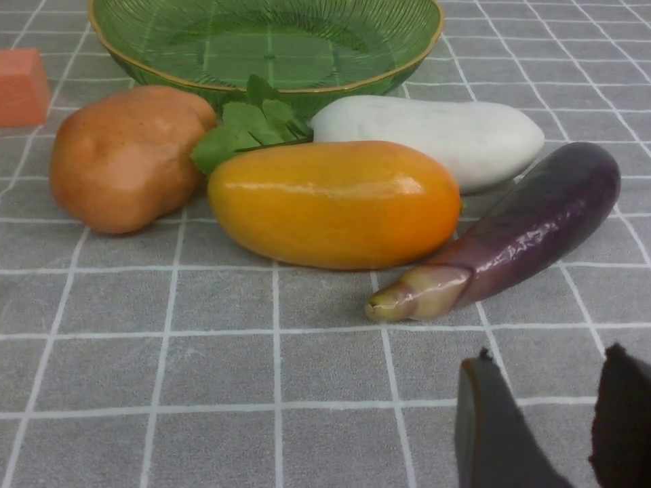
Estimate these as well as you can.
1. A tool is carried from the eggplant located at column 554, row 209 straight over to the orange cube located at column 8, row 82. Does it head right or left in the picture?
left
2. To centre the eggplant located at column 554, row 209 by extending the frame, which side should I extend, right or left?
right
3. If the orange cube located at column 8, row 82 were shoved to the left across the picture, would it head toward the edge or the middle?
the edge
